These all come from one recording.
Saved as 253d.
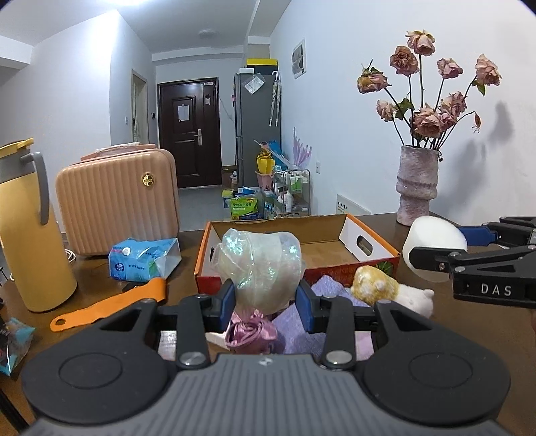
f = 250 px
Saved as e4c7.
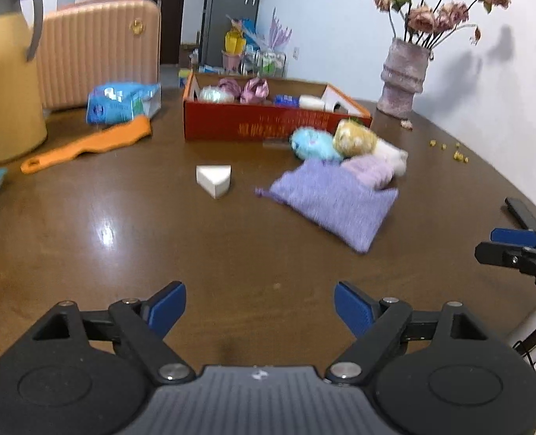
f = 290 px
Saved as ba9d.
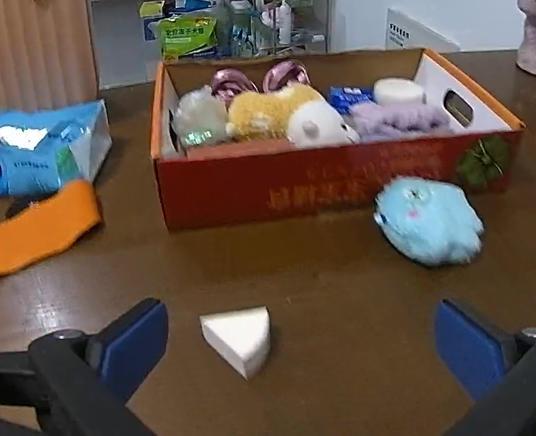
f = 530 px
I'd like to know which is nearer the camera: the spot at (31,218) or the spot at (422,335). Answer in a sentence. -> The nearer one is the spot at (422,335).
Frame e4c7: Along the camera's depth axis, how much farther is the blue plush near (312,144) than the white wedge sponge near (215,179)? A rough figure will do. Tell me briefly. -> 87 millimeters, approximately.
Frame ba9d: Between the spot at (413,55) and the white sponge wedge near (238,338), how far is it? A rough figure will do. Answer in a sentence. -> I get 451 millimeters.
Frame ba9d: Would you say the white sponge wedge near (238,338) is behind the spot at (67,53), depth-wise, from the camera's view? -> No.
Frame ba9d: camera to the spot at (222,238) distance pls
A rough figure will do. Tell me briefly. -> Roughly 434 millimeters.
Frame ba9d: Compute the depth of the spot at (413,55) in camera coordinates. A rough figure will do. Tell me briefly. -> 620 millimeters, roughly.
